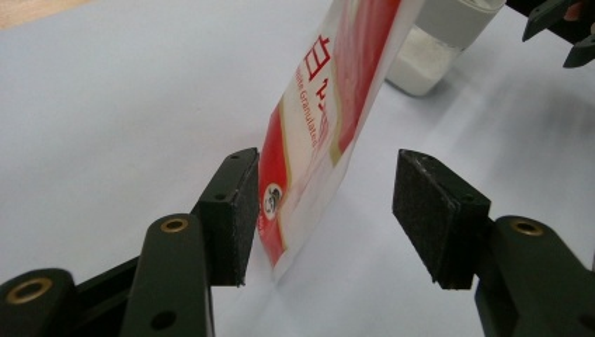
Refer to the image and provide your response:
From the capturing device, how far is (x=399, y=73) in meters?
0.310

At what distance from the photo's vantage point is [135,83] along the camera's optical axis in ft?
0.829

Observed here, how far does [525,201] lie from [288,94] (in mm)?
260

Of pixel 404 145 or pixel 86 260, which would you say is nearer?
pixel 86 260

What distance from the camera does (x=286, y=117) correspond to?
180 millimetres

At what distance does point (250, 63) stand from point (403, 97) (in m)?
0.162

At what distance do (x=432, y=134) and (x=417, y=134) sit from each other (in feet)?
0.061

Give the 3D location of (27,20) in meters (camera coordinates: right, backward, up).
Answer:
(-0.233, -0.262, 0.128)

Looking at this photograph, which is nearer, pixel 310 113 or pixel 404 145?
pixel 310 113

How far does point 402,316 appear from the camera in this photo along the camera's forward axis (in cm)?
20.8

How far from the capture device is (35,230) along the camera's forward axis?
18.2 cm

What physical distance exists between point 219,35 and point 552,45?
1.614 feet

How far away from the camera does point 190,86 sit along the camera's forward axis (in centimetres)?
26.5

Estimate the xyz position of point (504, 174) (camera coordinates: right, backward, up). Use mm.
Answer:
(206, -301, -6)

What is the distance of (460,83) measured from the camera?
359mm

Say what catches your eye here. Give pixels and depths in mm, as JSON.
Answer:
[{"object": "jar", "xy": [427, 58], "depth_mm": 285}]

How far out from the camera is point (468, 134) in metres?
0.318

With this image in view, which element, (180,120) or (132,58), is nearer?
(180,120)
